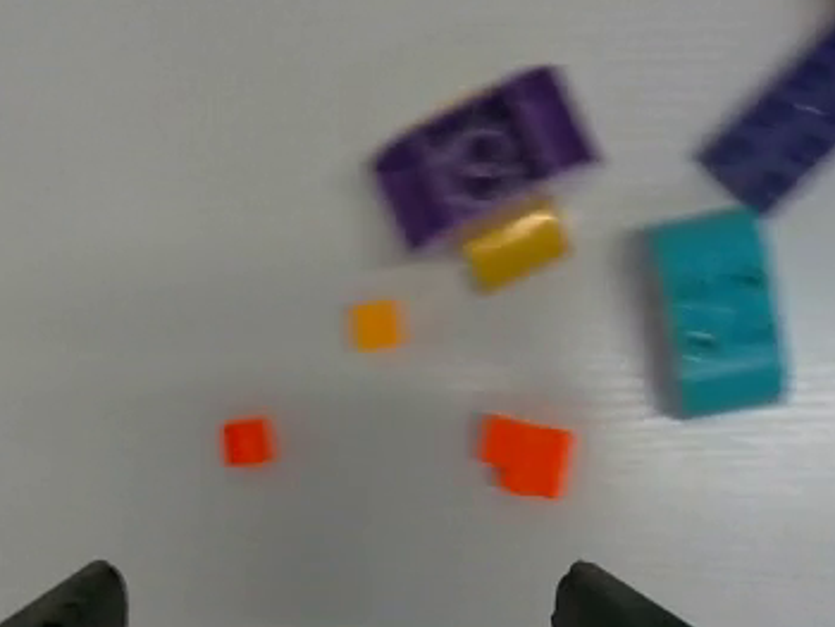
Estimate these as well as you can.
If this image were projected onto a see-through screen, is the teal brick at <712, 311> on the left or right for viewers on the projector's side?
A: right
B: left
A: right
To guide a person at the camera from the purple arch to the teal brick at <712, 311>, do I say go right or left?
A: left
B: right
B: right
Which way would a fan aimed from the purple arch at the dark purple brick at <809, 108> push the air, left or right as seen by the camera?
A: right
B: left
A: right
Turning the photo upside down by flipping it top to bottom, on which side would the dark purple brick at <809, 108> appear, right or left?
A: right
B: left
A: right
